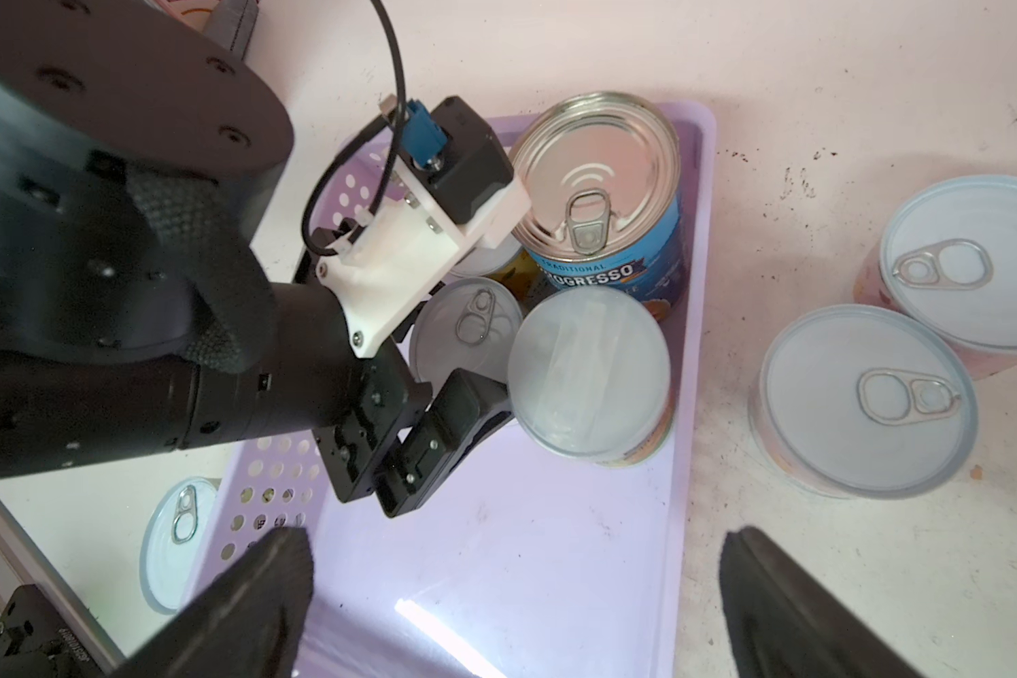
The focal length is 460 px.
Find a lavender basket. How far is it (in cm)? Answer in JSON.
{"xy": [528, 559], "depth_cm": 27.3}
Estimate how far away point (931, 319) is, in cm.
19.5
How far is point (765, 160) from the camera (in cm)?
30.6
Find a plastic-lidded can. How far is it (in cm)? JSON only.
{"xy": [589, 371], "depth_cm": 21.2}
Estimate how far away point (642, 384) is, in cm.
20.5
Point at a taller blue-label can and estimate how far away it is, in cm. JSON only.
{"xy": [606, 198], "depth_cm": 21.2}
